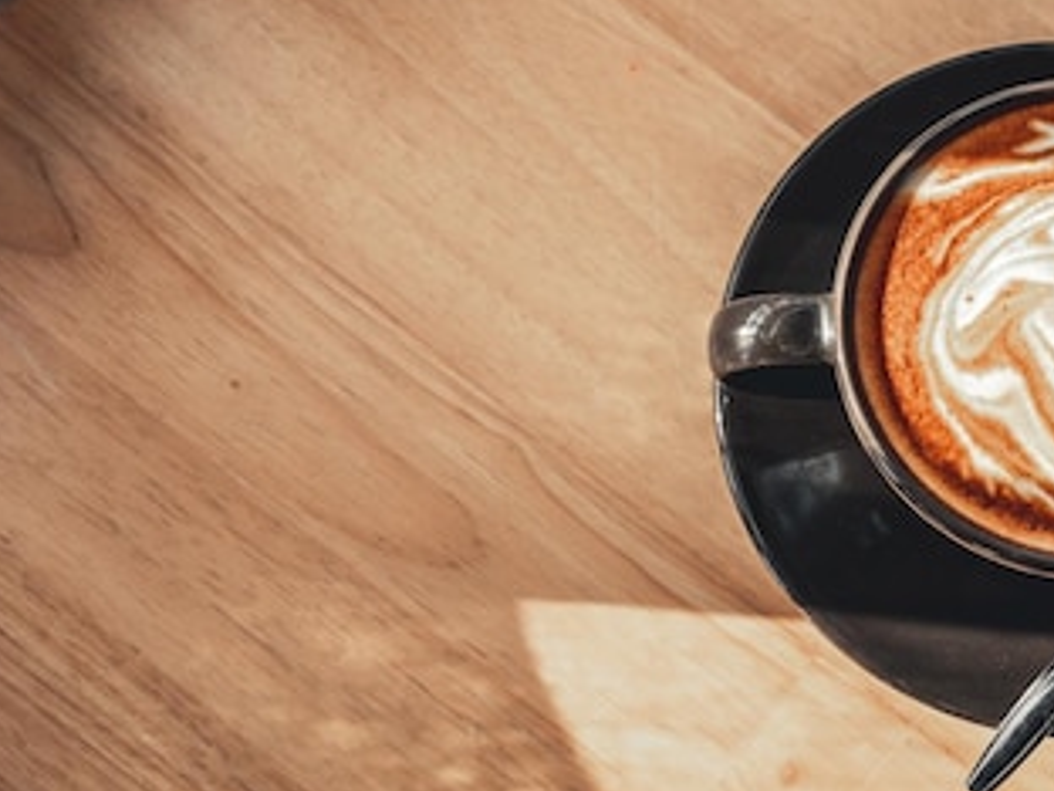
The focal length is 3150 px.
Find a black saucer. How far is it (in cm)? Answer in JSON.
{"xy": [981, 600], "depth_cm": 66.0}
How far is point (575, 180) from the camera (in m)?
0.72
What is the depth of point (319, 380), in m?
0.71
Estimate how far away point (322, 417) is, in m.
0.71
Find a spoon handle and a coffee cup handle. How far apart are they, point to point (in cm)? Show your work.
Spoon handle: at (1048, 698), depth ≈ 65.0 cm
Coffee cup handle: at (771, 332), depth ≈ 63.6 cm
Offset across the image ≈ 9.5 cm
Depth offset = 65.0 - 63.6 = 1.4 cm
Straight-line distance = √(offset across the image² + depth offset²) = √(9.5² + 1.4²) = 9.6 cm
